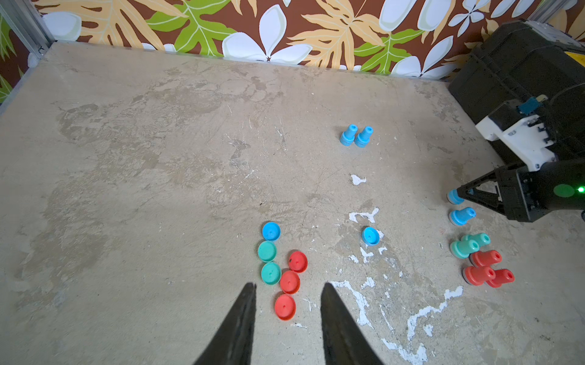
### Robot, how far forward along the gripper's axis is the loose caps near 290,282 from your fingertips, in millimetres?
120

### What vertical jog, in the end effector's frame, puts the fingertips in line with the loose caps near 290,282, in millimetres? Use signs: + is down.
147

